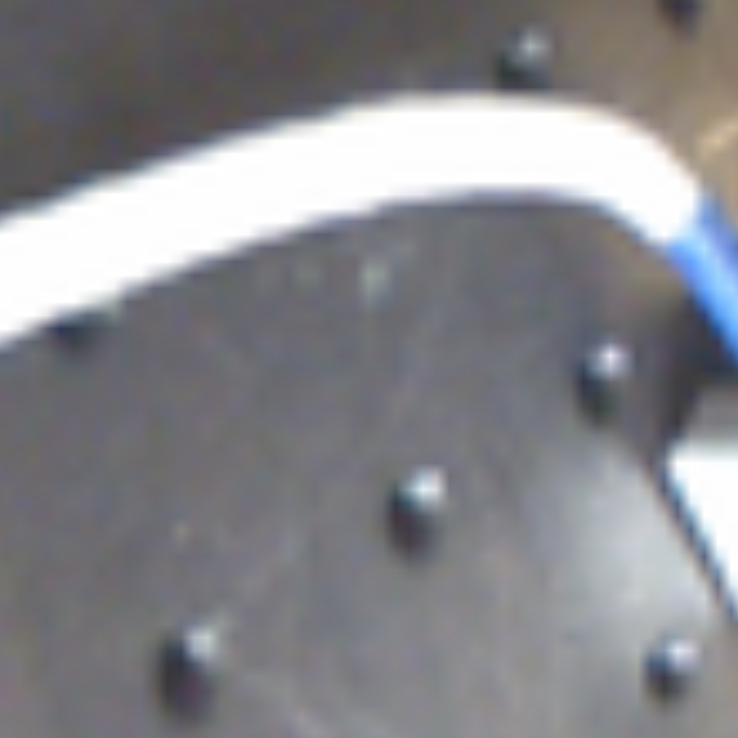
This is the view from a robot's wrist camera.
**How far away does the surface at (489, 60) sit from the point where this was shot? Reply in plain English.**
5.5 inches, roughly.

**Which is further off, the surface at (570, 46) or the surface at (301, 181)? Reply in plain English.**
My answer is the surface at (570, 46).

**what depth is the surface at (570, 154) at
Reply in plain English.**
It's roughly 4.8 inches from the lens.

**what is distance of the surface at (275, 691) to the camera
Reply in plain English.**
Somewhere near 4.9 inches.

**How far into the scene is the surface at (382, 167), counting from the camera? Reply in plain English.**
The surface at (382, 167) sits about 4.6 inches away.

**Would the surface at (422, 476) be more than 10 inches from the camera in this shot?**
Nope.

